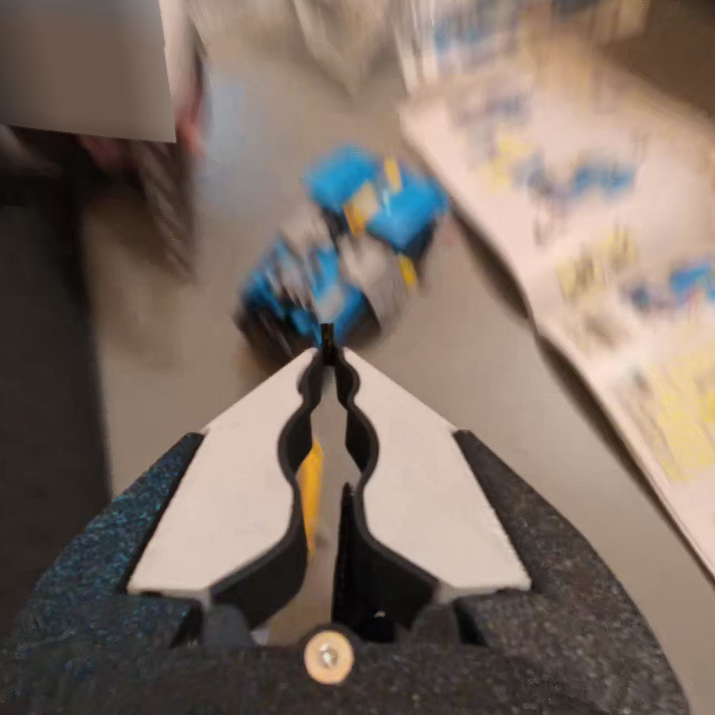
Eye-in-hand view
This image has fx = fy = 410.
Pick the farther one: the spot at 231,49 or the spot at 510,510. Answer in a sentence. That's the spot at 231,49.
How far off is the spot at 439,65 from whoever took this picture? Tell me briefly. 13.0 in or so.
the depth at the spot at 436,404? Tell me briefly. About 8.8 in.
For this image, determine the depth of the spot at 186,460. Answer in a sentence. It's about 3.3 in away.
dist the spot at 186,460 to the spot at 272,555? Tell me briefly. 1.2 in
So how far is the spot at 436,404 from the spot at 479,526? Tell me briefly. roughly 6.0 in
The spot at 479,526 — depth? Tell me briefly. Maybe 2.8 in.
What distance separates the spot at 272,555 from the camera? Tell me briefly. Close to 2.5 in.
